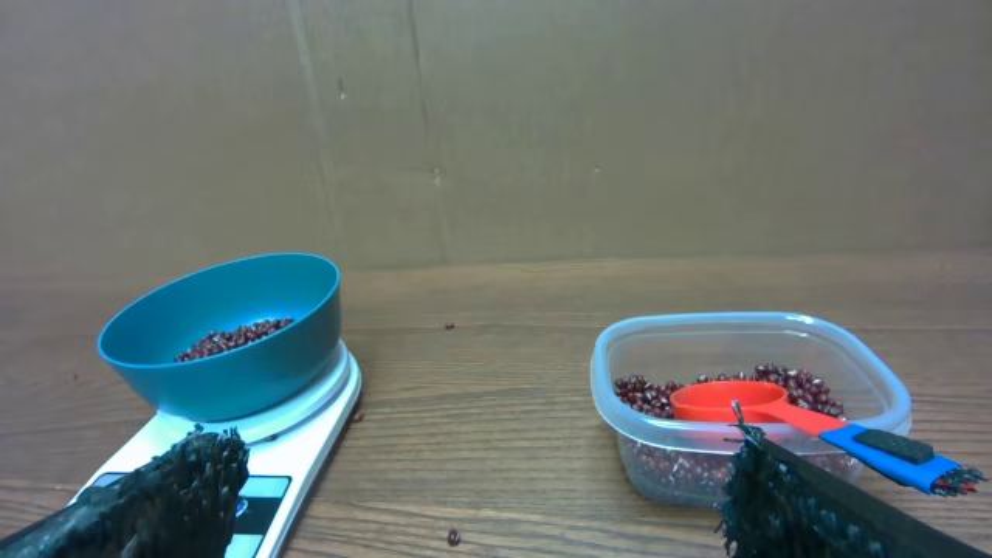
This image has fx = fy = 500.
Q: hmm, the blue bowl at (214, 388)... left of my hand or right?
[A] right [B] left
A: [B] left
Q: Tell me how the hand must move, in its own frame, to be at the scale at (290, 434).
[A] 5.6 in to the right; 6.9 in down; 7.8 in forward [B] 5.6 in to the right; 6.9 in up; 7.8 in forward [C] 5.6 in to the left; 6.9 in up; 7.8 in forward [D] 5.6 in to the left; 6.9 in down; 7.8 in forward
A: [D] 5.6 in to the left; 6.9 in down; 7.8 in forward
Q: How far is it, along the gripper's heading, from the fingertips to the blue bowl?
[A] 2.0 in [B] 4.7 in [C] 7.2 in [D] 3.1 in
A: [C] 7.2 in
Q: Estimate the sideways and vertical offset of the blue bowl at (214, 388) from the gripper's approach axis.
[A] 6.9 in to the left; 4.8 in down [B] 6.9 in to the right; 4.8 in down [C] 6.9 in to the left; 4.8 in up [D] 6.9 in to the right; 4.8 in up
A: [A] 6.9 in to the left; 4.8 in down
